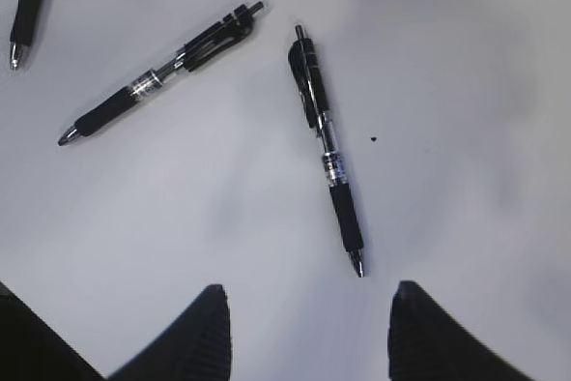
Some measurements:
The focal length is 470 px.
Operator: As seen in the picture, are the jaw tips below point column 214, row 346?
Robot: No.
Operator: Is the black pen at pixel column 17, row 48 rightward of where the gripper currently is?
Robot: No.
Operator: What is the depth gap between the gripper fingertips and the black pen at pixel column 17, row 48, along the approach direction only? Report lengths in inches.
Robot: Around 8.1 inches forward.
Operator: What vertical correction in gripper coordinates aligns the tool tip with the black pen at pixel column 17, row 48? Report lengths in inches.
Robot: Shift 1.4 inches up.
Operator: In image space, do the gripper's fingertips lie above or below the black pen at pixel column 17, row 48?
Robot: The gripper's fingertips appear below the black pen at pixel column 17, row 48 in the photo.
